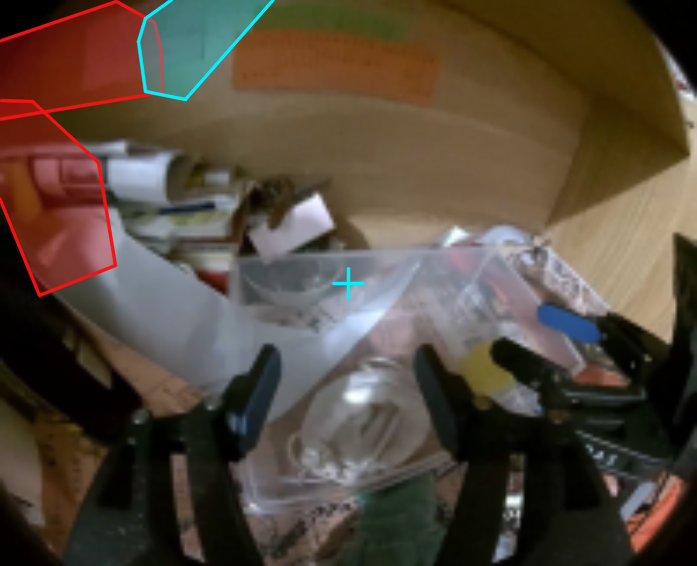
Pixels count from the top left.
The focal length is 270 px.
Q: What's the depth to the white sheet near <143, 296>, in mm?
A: It's 138 mm away.
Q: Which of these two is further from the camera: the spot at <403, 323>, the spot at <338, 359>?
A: Looks like the spot at <403, 323>.
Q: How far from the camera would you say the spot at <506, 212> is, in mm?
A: It's 368 mm away.
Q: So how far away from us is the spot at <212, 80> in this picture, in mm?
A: Approximately 171 mm.
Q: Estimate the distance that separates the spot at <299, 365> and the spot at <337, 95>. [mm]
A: Around 251 mm, point to point.
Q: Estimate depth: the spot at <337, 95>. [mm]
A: About 214 mm.
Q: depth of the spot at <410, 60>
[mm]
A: Depth: 196 mm.
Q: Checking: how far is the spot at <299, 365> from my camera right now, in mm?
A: The depth is 209 mm.
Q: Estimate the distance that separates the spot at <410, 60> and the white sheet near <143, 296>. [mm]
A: ~311 mm
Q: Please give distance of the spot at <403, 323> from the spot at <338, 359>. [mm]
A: approx 79 mm
